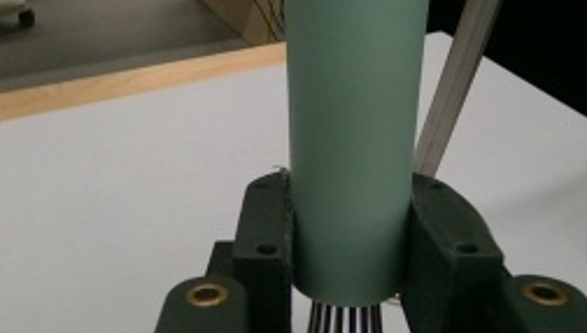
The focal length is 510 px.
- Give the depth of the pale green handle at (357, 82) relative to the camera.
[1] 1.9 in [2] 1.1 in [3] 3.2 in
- [3] 3.2 in
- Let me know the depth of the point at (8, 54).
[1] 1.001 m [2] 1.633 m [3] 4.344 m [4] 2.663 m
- [2] 1.633 m
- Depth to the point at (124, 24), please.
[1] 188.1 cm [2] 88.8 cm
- [1] 188.1 cm
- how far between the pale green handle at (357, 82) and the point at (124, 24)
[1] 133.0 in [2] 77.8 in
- [2] 77.8 in
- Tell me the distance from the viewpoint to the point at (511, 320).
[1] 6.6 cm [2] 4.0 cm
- [1] 6.6 cm
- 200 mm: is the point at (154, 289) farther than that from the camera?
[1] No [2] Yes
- [2] Yes
